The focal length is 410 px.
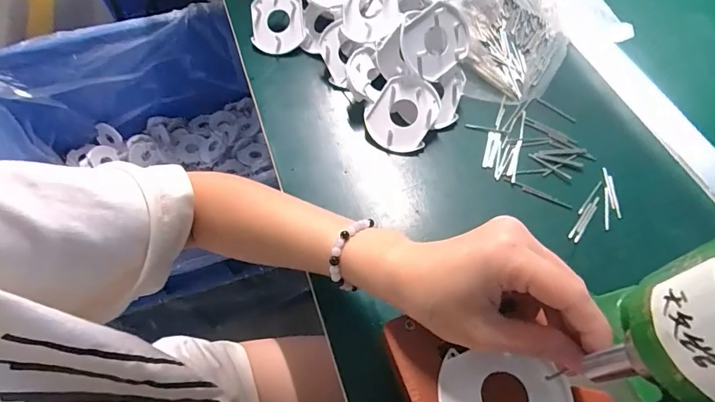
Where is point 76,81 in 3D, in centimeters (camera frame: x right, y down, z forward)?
(-52.4, -22.3, 75.5)

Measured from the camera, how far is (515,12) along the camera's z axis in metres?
0.477

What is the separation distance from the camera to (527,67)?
439 mm

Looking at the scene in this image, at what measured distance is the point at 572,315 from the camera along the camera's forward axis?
18.8cm

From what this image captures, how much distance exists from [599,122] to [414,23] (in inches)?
8.14

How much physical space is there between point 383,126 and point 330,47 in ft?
0.350

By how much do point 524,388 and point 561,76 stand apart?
312mm

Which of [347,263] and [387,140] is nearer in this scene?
[347,263]

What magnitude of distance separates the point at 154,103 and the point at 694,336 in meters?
0.925

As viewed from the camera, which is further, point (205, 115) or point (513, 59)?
point (205, 115)

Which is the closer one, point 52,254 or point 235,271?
point 52,254

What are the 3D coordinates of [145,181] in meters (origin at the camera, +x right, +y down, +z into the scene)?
(-0.146, -0.013, 0.281)

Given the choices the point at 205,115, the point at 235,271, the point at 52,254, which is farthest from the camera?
the point at 205,115

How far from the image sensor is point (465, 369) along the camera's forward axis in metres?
0.234

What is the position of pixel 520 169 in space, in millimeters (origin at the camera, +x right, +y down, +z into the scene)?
(148, -28, 376)

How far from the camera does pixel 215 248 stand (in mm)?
331

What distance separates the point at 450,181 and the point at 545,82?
153 mm

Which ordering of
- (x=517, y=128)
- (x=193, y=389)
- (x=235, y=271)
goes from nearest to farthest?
(x=193, y=389)
(x=517, y=128)
(x=235, y=271)

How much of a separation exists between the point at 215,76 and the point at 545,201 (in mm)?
698

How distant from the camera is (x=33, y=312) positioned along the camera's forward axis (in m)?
0.204

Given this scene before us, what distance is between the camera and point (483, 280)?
197mm

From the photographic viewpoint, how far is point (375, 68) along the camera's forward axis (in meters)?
0.413

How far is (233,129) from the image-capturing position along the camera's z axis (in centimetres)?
88.3
